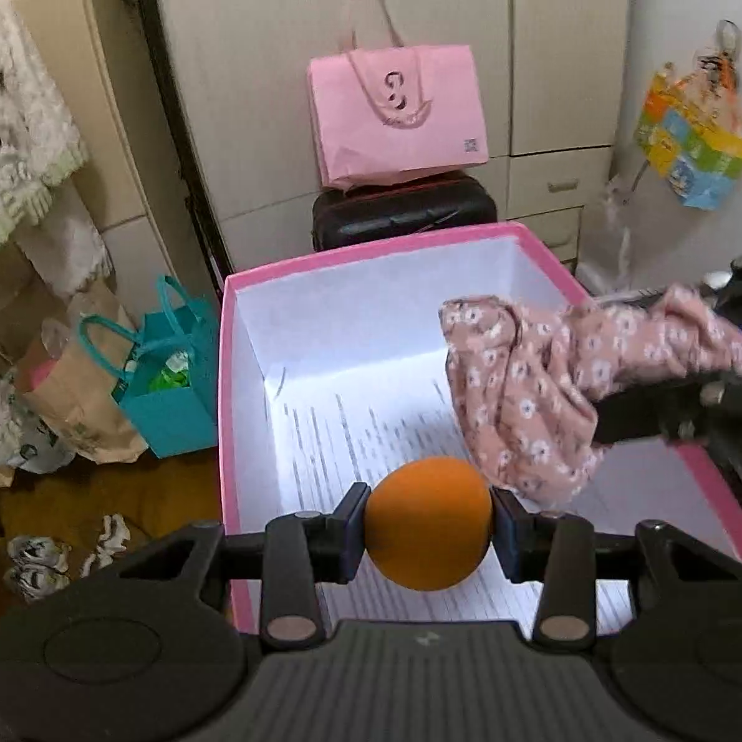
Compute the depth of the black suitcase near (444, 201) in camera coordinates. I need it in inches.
Maybe 32.9in.

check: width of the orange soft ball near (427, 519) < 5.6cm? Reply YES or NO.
YES.

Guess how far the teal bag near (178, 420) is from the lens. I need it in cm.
Estimated at 80.6cm.

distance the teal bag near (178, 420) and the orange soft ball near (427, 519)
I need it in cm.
83.3cm

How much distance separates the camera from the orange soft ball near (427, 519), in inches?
The depth is 4.8in.

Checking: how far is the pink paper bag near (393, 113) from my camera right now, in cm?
It's about 74.9cm away.

